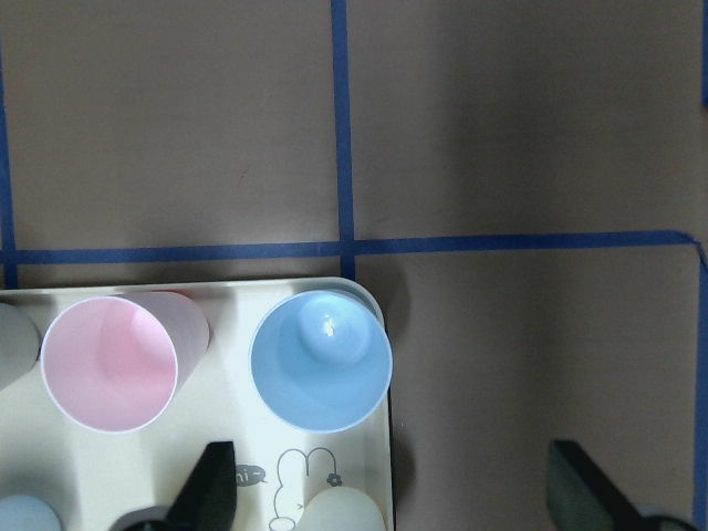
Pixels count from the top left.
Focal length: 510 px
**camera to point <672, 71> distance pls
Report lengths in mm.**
330 mm or so.

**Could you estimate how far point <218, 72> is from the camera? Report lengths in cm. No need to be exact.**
Looks like 34 cm.

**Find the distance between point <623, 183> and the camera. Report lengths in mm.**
That's 338 mm.

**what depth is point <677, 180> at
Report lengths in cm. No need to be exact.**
It's roughly 34 cm from the lens.

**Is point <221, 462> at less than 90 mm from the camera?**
nope

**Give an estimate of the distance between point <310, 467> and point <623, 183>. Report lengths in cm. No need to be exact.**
The distance is about 29 cm.

